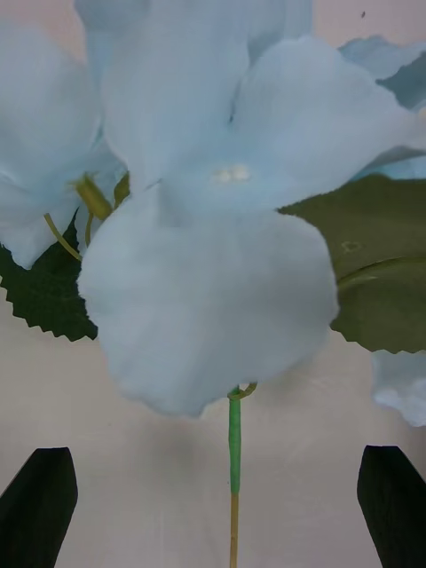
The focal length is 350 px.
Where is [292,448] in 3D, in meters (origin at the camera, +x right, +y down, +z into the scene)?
(0.042, 0.081, 0.172)

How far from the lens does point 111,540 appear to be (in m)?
0.169

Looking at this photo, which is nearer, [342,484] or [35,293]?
[35,293]

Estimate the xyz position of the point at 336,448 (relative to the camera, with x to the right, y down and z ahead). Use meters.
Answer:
(0.065, 0.083, 0.175)

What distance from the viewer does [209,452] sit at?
0.549 ft

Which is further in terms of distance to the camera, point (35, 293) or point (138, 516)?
point (138, 516)

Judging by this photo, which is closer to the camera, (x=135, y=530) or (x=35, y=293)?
(x=35, y=293)

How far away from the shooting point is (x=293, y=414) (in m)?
0.169

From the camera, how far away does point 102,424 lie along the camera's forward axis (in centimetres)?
15.9

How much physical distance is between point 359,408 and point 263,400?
50 mm

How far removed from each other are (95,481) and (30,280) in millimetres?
106

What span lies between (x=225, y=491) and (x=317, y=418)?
2.28 inches

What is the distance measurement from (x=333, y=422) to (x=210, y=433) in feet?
0.200

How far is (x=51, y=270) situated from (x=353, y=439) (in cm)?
16.2

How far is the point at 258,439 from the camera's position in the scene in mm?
169

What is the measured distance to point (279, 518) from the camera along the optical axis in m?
0.178

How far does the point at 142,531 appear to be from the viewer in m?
0.170

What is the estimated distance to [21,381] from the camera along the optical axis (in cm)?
15.2

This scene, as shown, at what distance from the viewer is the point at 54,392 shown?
0.505 ft

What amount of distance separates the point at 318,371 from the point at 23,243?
13.6cm

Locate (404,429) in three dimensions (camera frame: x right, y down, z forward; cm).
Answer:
(10.0, 7.4, 17.7)
